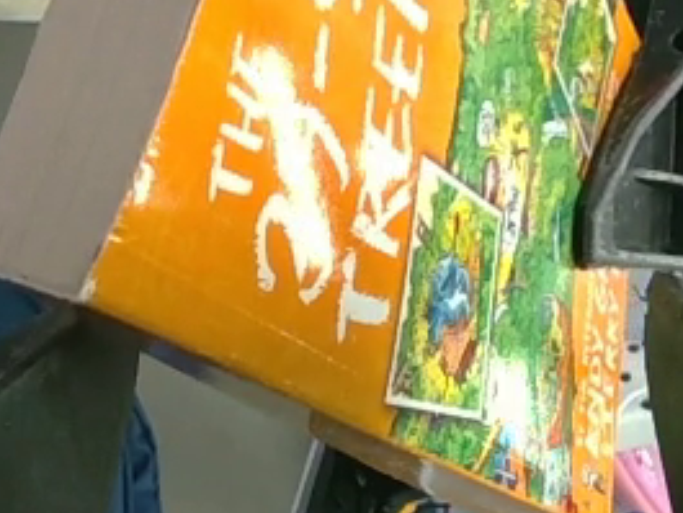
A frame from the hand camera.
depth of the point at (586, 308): 23.9 cm.
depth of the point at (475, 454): 17.6 cm.
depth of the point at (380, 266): 14.0 cm.
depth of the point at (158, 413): 52.7 cm.
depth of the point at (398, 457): 16.4 cm.
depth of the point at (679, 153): 28.5 cm.
